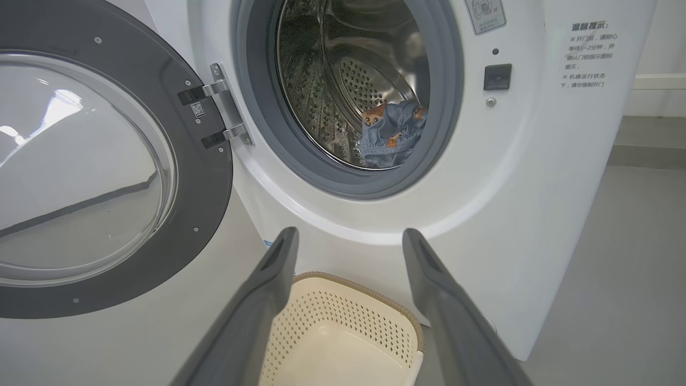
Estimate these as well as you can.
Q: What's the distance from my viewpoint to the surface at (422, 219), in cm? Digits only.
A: 36.4
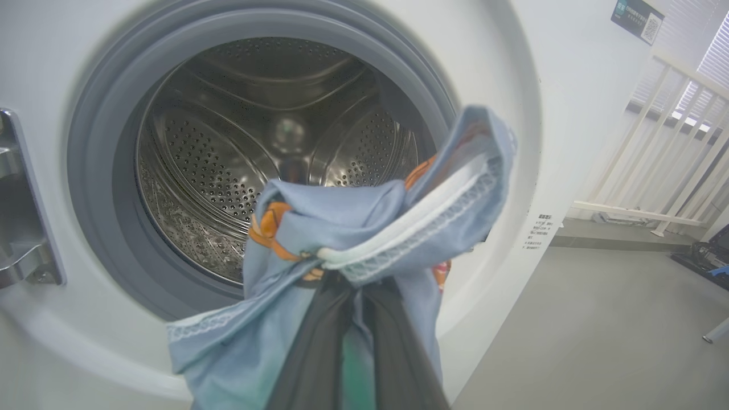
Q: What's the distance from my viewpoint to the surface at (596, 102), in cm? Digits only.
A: 24.1
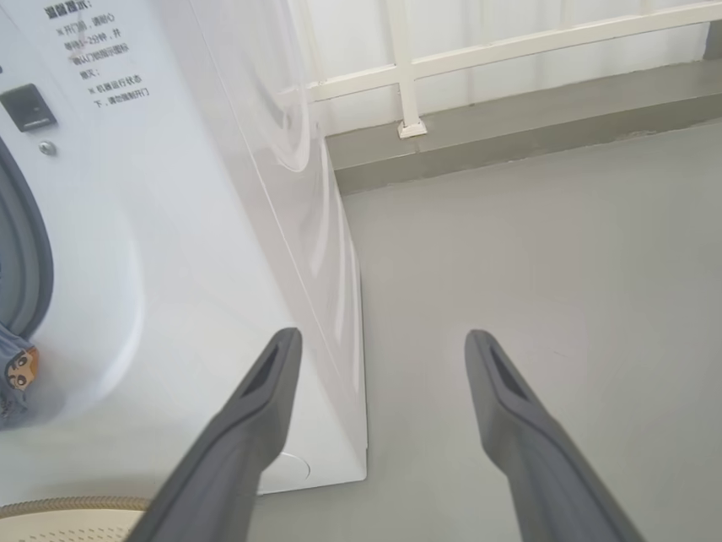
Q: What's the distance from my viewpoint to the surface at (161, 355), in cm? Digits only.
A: 30.7
